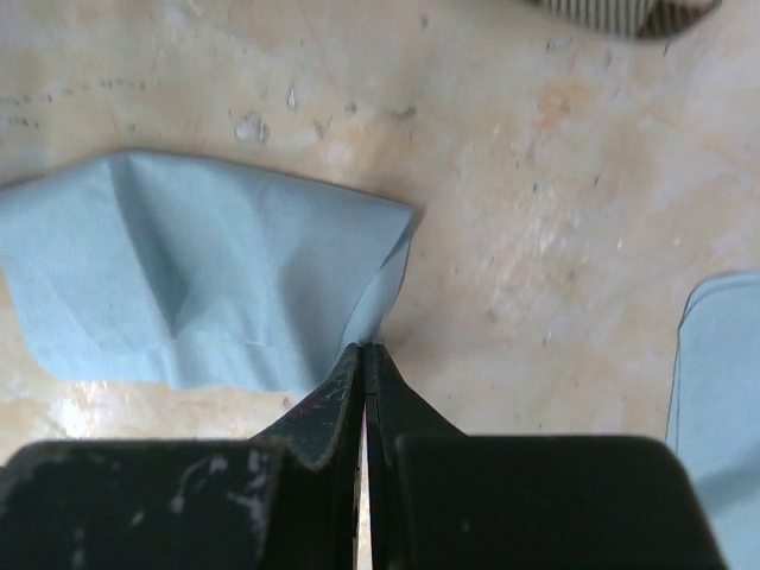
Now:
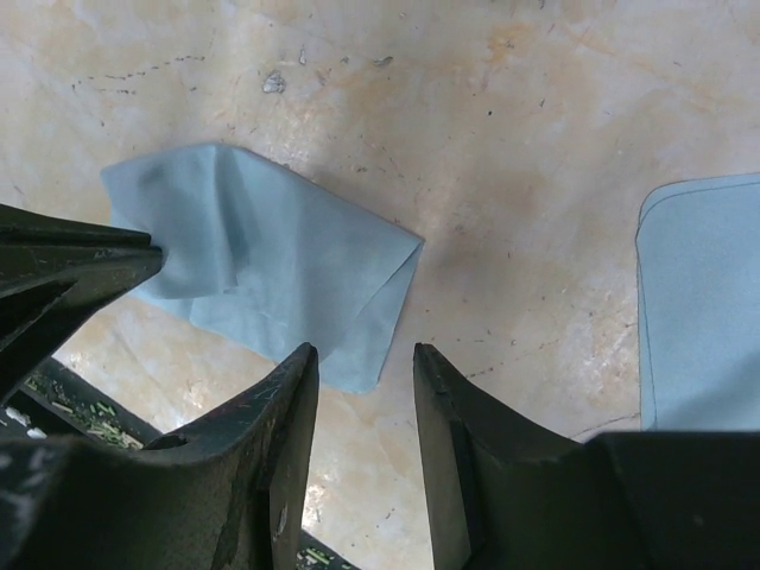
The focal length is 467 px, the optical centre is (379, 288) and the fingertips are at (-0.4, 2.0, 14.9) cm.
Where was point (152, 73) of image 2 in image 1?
[63, 99]
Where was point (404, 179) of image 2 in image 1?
[427, 258]
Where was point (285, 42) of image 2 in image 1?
[266, 75]
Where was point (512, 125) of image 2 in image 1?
[559, 202]
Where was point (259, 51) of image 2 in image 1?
[228, 84]
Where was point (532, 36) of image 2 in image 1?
[592, 99]
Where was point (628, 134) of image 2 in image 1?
[686, 221]
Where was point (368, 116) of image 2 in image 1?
[382, 181]
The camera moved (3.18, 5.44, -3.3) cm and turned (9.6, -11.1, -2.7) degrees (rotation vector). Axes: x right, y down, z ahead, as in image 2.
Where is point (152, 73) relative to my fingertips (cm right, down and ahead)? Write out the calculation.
In image 1: (63, 99)
Lens distortion: small
Without the rotation = (63, 99) rotated by (-9.6, 11.1, 2.7) degrees = (198, 188)
Shift in y = 188 - 73 = 115 px
Pixels from centre = 188 - 288 = -100 px
Depth = (focal length × move down - pixels from centre × move ahead) / shift = (467 × 5.44 - (-100) × (-3.3)) / 115 = (2540.48 - 330) / 115 = 2210.48 / 115 = 19.2 cm
Right of the camera ≈ -9.5 cm
Down from the camera ≈ -9.0 cm
From the fingertips = (right, down, depth) - fingertips = (-9.5, -9.0, 19.2) - (-0.4, 2.0, 14.9) = (-9.1, -11.0, 4.3) cm
Between the fingers? no
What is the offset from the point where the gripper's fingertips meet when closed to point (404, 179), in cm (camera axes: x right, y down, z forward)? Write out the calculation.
In image 1: (427, 258)
Lens distortion: small
Without the rotation = (427, 258) rotated by (-9.6, 11.1, 2.7) degrees = (522, 342)
Shift in y = 342 - 179 = 163 px
Pixels from centre = 342 - 288 = 54 px
Depth = (focal length × move down - pixels from centre × move ahead) / shift = (467 × 5.44 - 54 × (-3.3)) / 163 = (2540.48 - (-178.2)) / 163 = 2718.68 / 163 = 16.7 cm
Right of the camera = (x - centre x) × depth / focal length = (404 - 379) × 16.7 / 467 = 0.9 cm
Down from the camera = (y - centre y) × depth / focal length = (179 - 288) × 16.7 / 467 = -3.9 cm
From the fingertips = (right, down, depth) - fingertips = (0.9, -3.9, 16.7) - (-0.4, 2.0, 14.9) = (1.3, -5.9, 1.8) cm
Between the fingers? no
